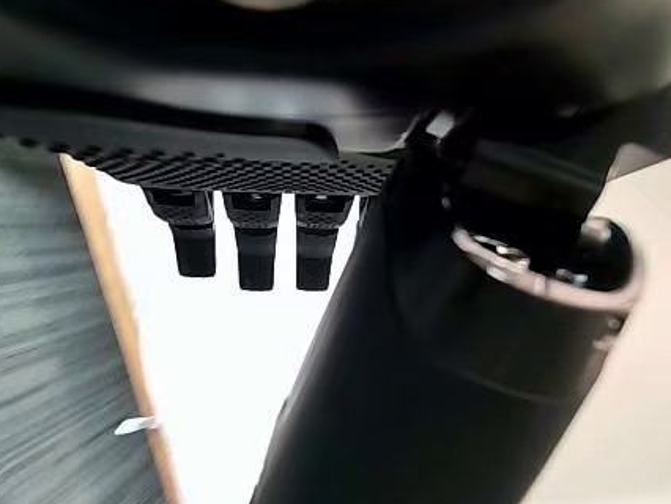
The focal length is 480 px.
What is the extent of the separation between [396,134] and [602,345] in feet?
0.12

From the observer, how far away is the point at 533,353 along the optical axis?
0.189 feet

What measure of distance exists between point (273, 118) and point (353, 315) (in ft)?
0.09

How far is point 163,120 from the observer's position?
0.06 meters

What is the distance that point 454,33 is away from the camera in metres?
0.05

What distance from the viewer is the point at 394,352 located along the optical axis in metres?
0.06

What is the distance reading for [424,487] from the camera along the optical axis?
0.220ft

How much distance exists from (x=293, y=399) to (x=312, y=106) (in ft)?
0.15

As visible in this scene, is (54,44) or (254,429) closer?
(54,44)

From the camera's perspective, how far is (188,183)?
0.09m

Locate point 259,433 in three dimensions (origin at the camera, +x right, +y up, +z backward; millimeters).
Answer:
(-103, -245, -624)

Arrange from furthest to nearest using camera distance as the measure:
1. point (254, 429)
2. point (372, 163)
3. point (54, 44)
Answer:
point (254, 429) > point (372, 163) > point (54, 44)

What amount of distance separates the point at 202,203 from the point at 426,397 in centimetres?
9.1

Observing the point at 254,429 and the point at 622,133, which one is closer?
the point at 622,133

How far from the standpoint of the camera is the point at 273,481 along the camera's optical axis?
7.7 centimetres

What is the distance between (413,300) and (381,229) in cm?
1.1

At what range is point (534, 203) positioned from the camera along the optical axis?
0.207ft

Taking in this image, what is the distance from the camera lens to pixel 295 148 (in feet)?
0.22

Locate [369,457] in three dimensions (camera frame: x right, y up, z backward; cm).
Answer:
(0.5, -3.0, -6.8)

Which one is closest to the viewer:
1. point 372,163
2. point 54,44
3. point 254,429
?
point 54,44

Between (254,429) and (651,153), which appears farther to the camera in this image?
(254,429)

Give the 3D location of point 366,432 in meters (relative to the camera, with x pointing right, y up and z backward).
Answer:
(0.004, -0.026, -0.067)
